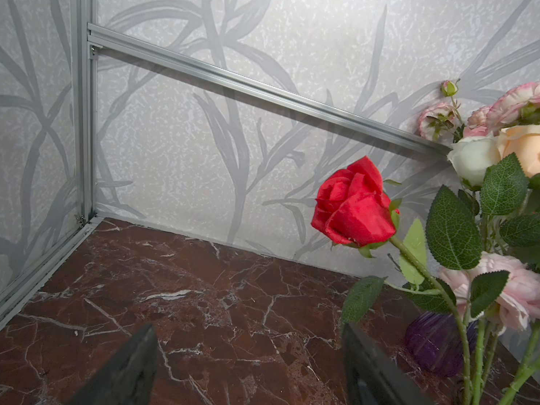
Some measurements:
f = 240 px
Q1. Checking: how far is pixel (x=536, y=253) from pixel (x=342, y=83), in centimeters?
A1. 42.8 cm

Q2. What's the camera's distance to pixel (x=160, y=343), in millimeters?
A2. 400 mm

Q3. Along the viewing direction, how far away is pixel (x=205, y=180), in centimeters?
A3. 62.5 cm

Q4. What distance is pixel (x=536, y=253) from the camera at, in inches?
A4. 10.1 in

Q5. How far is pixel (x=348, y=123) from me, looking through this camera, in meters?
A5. 0.552 m

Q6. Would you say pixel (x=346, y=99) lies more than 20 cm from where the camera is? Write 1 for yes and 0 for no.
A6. 1

